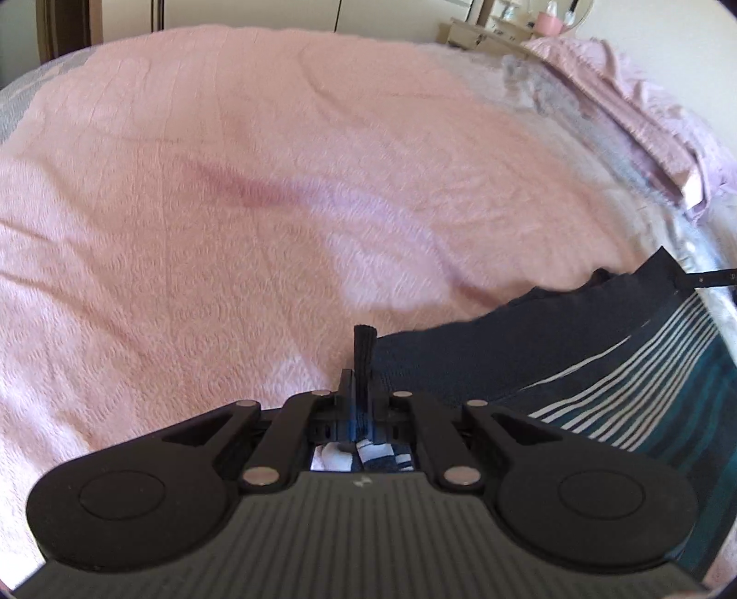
distance camera point x=168, y=161
Report lengths in cm.
29.6

How do point x=436, y=33 and point x=630, y=321 compare, which is closer to the camera?
point x=630, y=321

Say which is more distant from the camera: point x=442, y=220 or point x=288, y=417.
point x=442, y=220

How far does point x=244, y=224 lie from the point of view of this shot? Report lengths in cm.
26.5

What is the distance between the camera and point x=517, y=91? Report lengths in cm.
71.6

Let me check the distance from point x=517, y=91 to point x=436, y=33. Report lengths in cm.
135.2

How far would I have to move to get from point x=630, y=321 to point x=288, y=417 in a straight line? Report lengths in cm.
34.7

distance point x=442, y=220 and point x=244, y=224
Report lengths in cm.
18.2

